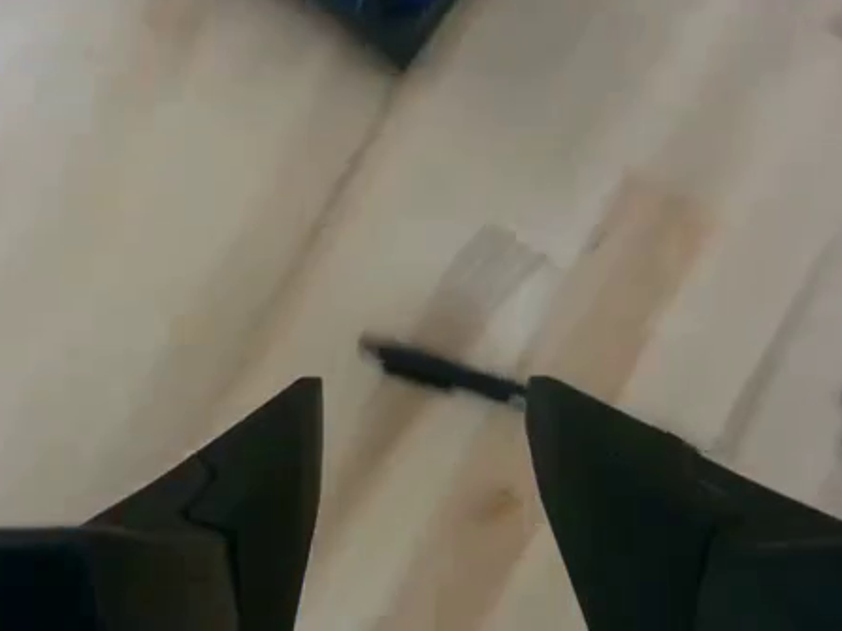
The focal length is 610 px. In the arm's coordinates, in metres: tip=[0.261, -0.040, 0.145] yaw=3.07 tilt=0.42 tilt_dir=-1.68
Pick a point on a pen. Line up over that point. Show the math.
Pen: pixel (445, 372)
Where the gripper would land: (388, 367)
Offset right in the picture ≈ 0.025 m
Offset up in the picture ≈ -0.002 m
Picture right, in the arm's axes = (cos(yaw), sin(yaw)) = (cos(3.07), sin(3.07)) = (-0.997, 0.072)
Picture up, in the arm's axes = (-sin(yaw), cos(yaw)) = (-0.072, -0.997)
Move = offset right · picture right + offset up · picture up = 0.025 · (-0.997, 0.072) + (-0.002) · (-0.072, -0.997) = (-0.025, 0.004) m
Goal = tip + move = (0.261, -0.040) + (-0.025, 0.004) = (0.236, -0.036) m
Length of the move = √((-0.025)² + 0.004²) = 0.025 m
Lined up before the move (within 0.02 m)? 0.025 ≥ 0.02, so no
